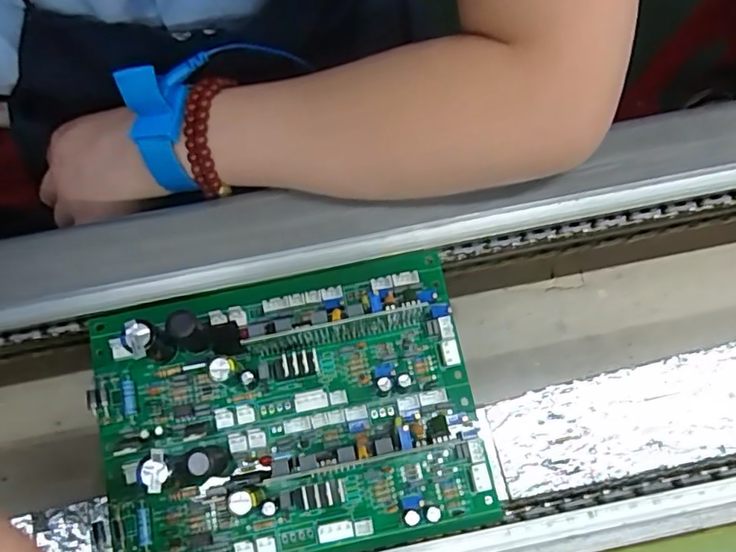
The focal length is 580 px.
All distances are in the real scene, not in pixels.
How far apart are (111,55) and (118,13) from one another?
0.110ft

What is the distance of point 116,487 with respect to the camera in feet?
0.849

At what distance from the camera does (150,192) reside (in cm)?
30.8

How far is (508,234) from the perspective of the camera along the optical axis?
0.305 metres

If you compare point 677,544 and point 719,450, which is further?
point 719,450

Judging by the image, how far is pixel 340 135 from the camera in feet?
0.926

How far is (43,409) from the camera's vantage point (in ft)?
1.233

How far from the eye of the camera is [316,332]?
0.285 metres

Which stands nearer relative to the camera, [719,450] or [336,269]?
[336,269]

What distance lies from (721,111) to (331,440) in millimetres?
263

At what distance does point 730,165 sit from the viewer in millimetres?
305

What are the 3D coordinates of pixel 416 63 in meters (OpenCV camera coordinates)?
(0.021, -0.092, 0.264)

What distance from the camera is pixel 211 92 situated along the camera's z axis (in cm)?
29.1

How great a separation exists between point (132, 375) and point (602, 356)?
0.290 meters

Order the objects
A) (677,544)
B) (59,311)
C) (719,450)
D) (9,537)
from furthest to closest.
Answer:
(719,450) > (59,311) > (677,544) > (9,537)

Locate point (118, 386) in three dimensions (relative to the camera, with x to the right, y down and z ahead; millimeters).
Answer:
(-123, 55, 278)

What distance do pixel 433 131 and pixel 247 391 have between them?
5.89 inches

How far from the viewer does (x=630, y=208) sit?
308 millimetres

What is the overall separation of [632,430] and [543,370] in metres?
0.066

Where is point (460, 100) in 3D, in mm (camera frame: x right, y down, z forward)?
(40, -75, 261)

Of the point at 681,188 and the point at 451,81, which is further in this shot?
the point at 681,188

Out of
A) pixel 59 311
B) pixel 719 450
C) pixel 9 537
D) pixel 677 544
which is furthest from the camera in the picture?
pixel 719 450

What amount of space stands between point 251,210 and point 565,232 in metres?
0.162
